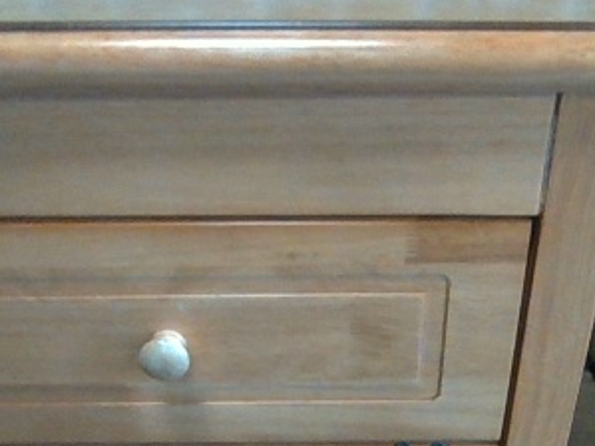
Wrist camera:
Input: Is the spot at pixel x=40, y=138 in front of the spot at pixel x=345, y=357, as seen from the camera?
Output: yes
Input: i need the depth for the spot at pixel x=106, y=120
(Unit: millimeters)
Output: roughly 354mm
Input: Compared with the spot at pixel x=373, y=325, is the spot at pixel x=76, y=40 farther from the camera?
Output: no
